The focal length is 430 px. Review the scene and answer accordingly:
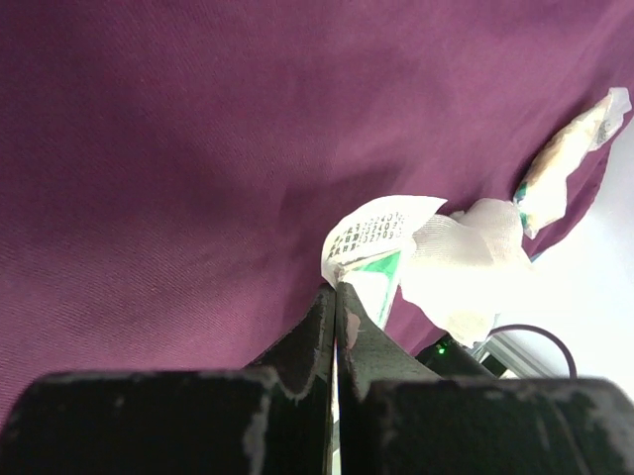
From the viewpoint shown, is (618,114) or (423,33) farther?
(618,114)

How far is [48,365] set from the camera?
0.107m

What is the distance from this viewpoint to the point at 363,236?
141 mm

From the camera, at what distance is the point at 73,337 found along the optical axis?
0.350ft

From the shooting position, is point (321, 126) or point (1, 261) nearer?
point (1, 261)

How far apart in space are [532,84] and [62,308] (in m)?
0.211

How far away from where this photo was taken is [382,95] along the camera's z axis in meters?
0.129

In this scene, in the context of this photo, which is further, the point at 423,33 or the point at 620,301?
the point at 620,301

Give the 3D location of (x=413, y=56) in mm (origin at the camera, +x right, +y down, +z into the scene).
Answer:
(29, -55, 128)

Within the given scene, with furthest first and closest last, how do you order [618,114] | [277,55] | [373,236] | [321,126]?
[618,114], [373,236], [321,126], [277,55]

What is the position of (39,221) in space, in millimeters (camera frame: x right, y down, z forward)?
(-52, -3, 83)

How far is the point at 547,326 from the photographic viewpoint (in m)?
0.656

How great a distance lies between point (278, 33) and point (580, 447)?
91 millimetres

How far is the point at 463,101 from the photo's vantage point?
16.6cm

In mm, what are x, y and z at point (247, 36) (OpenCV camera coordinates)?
(-14, -41, 88)

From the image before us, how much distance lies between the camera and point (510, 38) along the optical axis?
15.9 centimetres

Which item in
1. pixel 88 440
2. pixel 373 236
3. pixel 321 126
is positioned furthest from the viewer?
pixel 373 236

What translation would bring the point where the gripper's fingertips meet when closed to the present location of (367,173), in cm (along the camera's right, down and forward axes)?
(1.1, -4.2, 0.1)

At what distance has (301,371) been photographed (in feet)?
0.250

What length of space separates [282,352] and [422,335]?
0.265 metres

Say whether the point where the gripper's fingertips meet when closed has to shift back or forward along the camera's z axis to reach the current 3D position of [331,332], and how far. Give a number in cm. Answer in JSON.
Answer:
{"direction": "back", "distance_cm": 4.7}

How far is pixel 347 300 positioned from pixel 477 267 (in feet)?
0.333

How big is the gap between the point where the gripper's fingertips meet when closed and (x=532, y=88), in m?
0.147

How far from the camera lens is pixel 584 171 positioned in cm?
40.1

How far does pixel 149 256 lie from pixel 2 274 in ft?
0.096

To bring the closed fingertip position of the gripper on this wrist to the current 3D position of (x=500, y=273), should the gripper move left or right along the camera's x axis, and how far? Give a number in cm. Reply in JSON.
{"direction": "right", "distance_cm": 8.2}

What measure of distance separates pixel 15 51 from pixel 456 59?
0.414 feet
